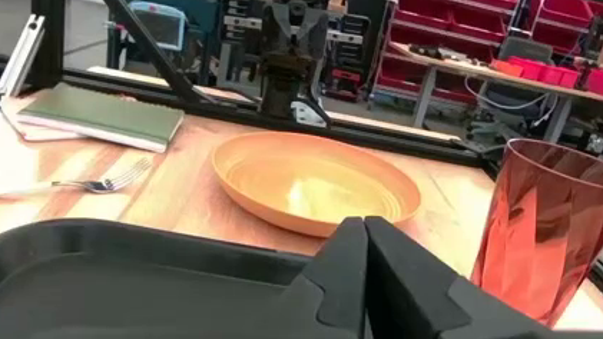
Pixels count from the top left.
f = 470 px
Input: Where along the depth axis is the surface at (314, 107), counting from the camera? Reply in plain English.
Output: The surface at (314, 107) is at a depth of 30.1 inches.
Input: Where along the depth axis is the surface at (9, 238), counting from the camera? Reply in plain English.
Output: The surface at (9, 238) is at a depth of 12.8 inches.
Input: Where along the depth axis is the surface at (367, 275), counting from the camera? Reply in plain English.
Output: The surface at (367, 275) is at a depth of 3.4 inches.
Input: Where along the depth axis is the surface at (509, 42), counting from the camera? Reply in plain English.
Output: The surface at (509, 42) is at a depth of 145.2 inches.
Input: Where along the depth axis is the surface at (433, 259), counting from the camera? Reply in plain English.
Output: The surface at (433, 259) is at a depth of 3.2 inches.
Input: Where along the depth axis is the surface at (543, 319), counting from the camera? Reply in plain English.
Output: The surface at (543, 319) is at a depth of 13.0 inches.
